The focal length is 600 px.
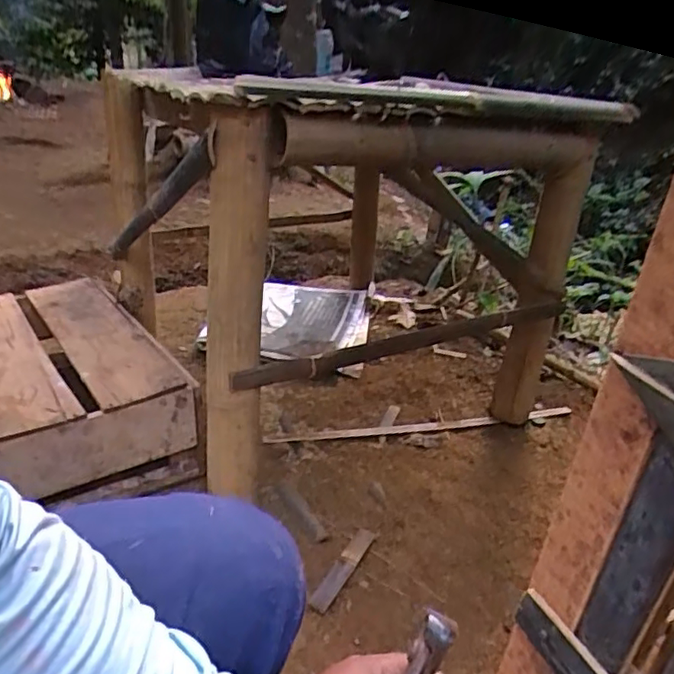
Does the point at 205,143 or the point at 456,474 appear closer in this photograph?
the point at 205,143

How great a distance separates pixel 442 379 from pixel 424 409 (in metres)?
0.128

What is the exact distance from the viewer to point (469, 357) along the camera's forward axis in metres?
1.606

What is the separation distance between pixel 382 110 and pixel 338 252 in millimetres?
1558

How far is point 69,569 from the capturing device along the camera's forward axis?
313 millimetres

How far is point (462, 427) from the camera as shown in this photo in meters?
1.311

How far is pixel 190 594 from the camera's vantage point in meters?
0.384

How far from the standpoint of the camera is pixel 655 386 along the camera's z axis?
9.97 inches

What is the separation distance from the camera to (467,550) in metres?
1.017

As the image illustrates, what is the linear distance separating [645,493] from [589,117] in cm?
89.8

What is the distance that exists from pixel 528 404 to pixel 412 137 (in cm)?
69.3

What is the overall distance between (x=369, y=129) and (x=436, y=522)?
665 mm

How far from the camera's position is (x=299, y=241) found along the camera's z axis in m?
2.338

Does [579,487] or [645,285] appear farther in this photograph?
[579,487]

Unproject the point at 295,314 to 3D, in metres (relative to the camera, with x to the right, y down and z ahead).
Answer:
(-0.119, -0.065, 1.697)

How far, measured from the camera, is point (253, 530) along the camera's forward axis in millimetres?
428

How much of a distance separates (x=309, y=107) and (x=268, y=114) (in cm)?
5.9

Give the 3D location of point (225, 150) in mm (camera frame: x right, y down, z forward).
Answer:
(-142, -238, 769)

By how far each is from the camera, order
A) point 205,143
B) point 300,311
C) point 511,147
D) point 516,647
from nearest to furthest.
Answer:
1. point 516,647
2. point 205,143
3. point 511,147
4. point 300,311

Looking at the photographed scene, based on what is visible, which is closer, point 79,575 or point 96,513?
point 79,575

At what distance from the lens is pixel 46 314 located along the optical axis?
1253 mm

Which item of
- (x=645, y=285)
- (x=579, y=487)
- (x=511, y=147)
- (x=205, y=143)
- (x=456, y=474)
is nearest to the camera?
(x=645, y=285)

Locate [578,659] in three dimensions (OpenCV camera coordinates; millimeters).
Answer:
(124, 166, 310)
